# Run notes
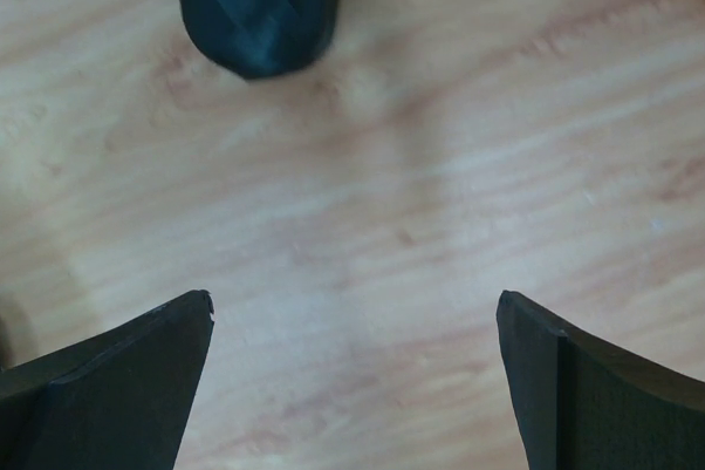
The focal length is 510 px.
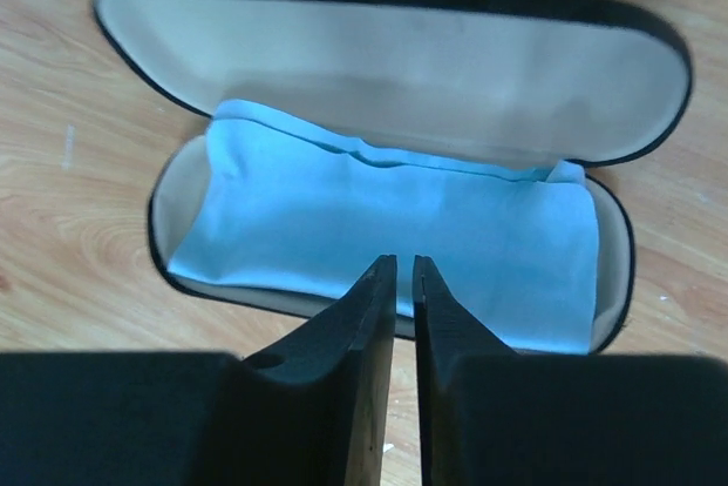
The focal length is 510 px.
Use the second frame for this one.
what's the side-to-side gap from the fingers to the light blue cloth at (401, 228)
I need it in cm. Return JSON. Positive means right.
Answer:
{"right_cm": -0.2}
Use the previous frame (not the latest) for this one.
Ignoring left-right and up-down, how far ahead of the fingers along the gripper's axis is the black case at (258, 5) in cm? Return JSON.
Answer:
{"value_cm": 9.9}
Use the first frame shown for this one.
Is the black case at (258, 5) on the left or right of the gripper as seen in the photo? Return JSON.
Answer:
{"value": "left"}
